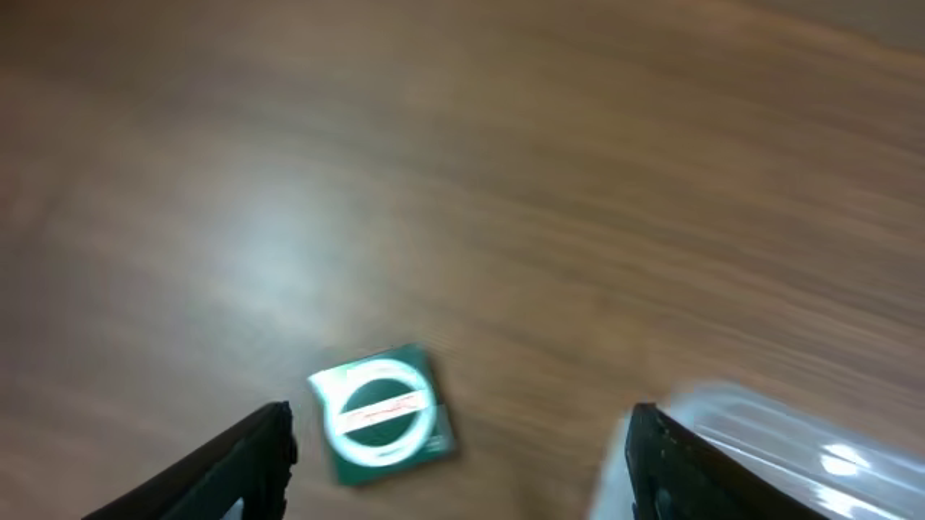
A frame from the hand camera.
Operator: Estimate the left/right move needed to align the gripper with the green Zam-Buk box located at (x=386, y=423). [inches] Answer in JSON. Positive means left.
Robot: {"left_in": 1.7}
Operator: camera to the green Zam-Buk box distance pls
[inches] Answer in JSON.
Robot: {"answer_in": 10.1}
